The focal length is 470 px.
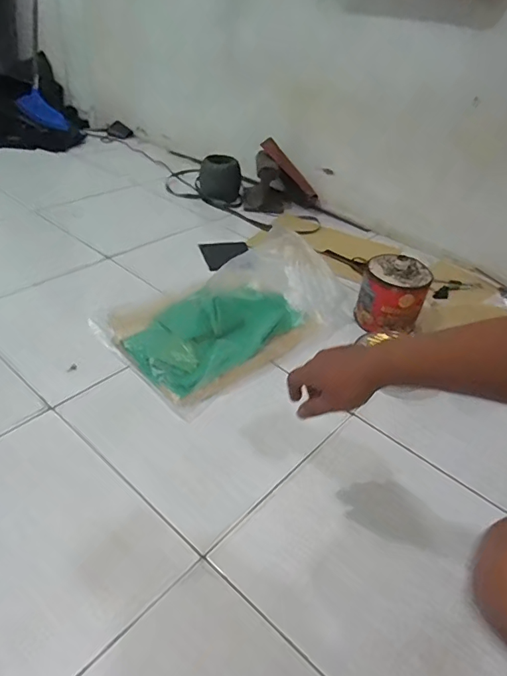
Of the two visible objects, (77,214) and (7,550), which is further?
(77,214)

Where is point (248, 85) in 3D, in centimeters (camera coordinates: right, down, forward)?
(-1.8, -93.5, 175.7)

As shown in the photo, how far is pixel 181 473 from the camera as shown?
0.788m

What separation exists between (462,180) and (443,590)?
1.142 metres

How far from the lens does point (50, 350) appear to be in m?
0.989

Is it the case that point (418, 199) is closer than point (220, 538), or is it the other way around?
point (220, 538)

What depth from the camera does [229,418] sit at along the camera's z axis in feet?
3.026

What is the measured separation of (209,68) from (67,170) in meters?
0.683

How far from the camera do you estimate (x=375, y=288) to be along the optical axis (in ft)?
3.544

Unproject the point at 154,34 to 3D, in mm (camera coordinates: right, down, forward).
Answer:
(-390, -1199, 1878)

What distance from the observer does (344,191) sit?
1.677m

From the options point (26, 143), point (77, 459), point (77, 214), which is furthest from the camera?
point (26, 143)

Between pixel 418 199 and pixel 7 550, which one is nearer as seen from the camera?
pixel 7 550

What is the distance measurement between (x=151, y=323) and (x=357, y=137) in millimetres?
951

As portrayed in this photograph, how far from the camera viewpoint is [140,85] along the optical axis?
6.745 feet

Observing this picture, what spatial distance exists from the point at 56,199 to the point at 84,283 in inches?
33.87

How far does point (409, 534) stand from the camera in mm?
730

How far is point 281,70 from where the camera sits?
160.3 cm

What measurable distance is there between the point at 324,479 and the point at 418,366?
39.5 cm

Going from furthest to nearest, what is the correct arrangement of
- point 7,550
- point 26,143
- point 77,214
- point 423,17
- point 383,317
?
point 26,143, point 77,214, point 423,17, point 383,317, point 7,550

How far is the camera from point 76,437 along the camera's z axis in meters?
0.828

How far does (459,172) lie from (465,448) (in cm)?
87.1

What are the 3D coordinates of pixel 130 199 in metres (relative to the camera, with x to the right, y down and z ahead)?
(-0.420, -0.472, 1.617)
